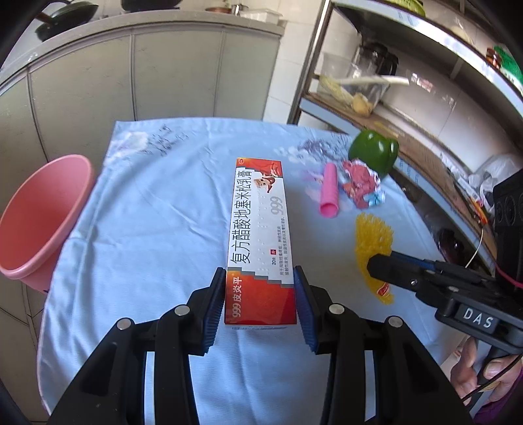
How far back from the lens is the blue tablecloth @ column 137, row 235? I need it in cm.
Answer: The depth is 17.3 cm.
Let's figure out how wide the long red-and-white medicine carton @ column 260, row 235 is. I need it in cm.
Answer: It's about 3.9 cm across.
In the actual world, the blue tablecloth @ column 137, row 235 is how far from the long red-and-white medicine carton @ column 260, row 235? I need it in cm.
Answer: ~12.9 cm
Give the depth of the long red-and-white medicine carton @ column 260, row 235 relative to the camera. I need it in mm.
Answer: 128 mm.
